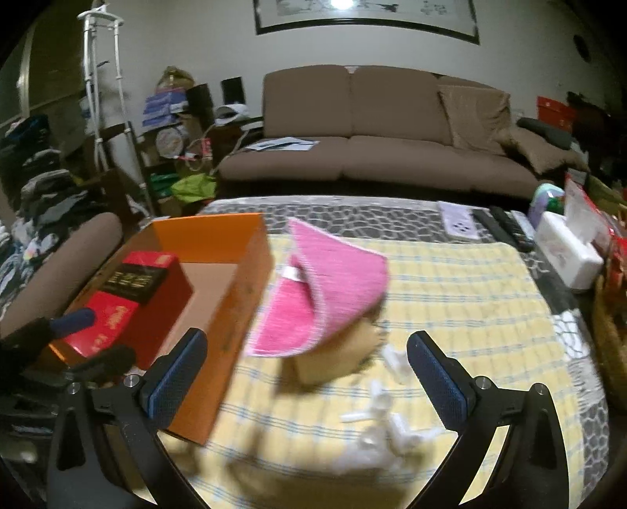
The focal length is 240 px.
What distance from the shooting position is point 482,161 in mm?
914

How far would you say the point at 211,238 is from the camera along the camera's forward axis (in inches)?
14.88

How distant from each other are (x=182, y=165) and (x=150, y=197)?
26.9 cm

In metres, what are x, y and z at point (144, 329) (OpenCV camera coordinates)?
(-0.203, 0.087, 0.243)

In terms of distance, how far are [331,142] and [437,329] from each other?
116.6 centimetres

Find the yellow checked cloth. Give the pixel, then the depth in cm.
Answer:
[470, 298], 29.5 cm

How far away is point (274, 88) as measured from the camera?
1344 millimetres

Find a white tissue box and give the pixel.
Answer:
[568,254]

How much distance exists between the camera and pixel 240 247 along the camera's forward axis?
37.7 centimetres

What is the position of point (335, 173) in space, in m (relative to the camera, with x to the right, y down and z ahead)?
(0.120, -0.375, 0.998)

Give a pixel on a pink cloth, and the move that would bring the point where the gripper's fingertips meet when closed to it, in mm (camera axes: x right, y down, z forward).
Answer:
(325, 293), offset (12, -12, 43)

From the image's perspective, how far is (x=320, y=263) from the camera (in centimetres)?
19.8

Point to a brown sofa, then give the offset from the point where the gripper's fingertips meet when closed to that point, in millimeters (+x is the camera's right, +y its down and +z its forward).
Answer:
(372, 129), offset (397, -839, 1172)

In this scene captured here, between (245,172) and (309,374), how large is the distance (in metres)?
1.029

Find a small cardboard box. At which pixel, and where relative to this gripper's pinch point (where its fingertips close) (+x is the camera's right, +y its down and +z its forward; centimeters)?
[333,352], offset (2.1, 4.5, 7.2)

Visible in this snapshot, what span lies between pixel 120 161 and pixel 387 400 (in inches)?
71.87

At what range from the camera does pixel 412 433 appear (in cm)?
17.3

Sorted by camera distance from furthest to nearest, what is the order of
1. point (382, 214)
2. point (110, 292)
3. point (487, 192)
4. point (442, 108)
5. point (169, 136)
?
point (169, 136), point (442, 108), point (487, 192), point (382, 214), point (110, 292)

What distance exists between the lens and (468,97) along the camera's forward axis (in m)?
1.005

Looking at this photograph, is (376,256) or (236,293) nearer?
(236,293)

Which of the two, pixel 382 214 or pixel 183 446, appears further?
pixel 382 214

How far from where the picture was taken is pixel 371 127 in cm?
129.6
